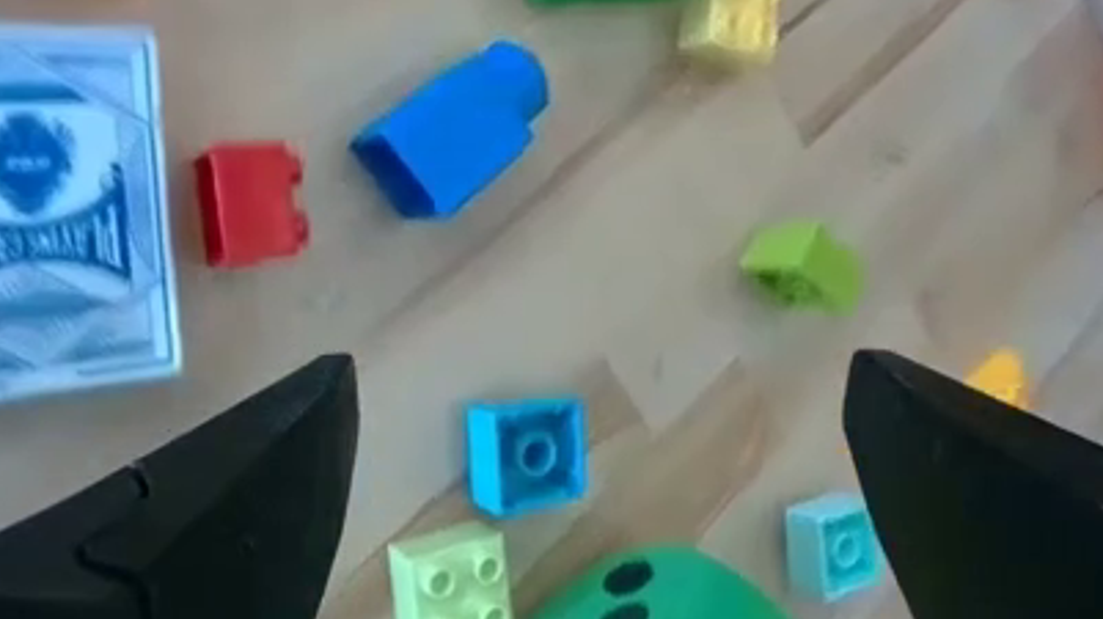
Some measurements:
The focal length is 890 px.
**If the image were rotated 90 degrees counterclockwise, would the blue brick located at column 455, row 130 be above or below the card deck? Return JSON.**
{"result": "above"}

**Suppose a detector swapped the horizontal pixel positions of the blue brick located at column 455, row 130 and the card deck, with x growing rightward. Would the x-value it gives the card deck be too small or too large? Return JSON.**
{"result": "too large"}

